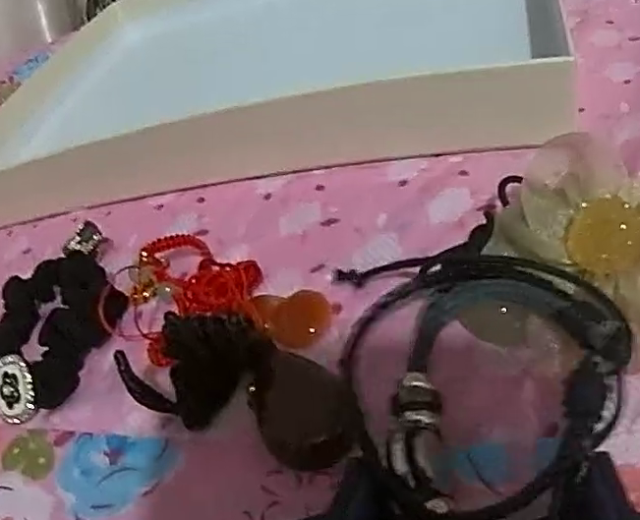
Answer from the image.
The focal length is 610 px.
- farther item, the spot at pixel (408, 115) vs the spot at pixel (378, 72): spot at pixel (378, 72)
- the spot at pixel (301, 83) depth value (cm): 28.9
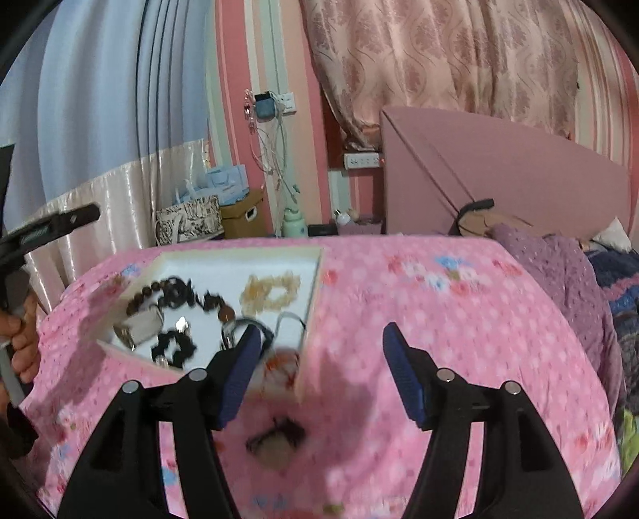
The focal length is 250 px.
- farther item, the spot at pixel (251, 197) vs the spot at pixel (481, 339): spot at pixel (251, 197)
- the spot at pixel (278, 131) depth value (cm): 93.9
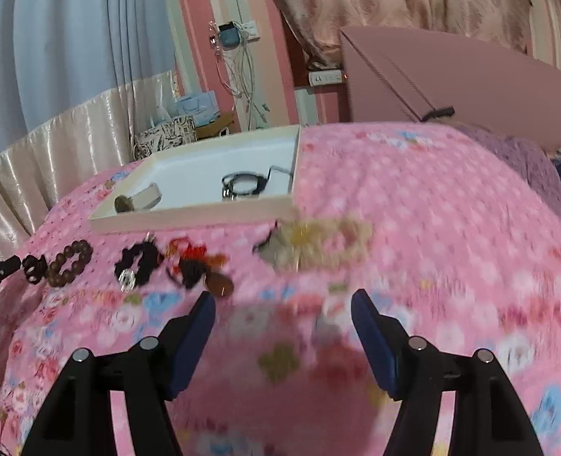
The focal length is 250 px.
- farther item, the spot at pixel (459, 190) vs the spot at pixel (469, 279): spot at pixel (459, 190)
- the spot at pixel (295, 280) depth value (cm): 20.8
